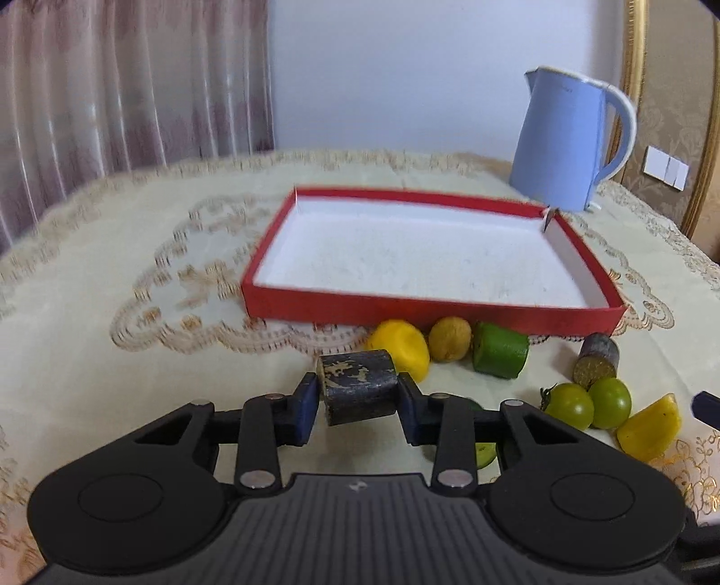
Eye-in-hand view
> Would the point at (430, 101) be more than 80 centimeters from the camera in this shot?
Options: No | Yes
Yes
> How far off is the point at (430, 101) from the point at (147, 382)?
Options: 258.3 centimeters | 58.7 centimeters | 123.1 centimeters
123.1 centimeters
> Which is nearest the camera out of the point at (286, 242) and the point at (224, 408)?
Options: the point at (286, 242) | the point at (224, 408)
the point at (224, 408)
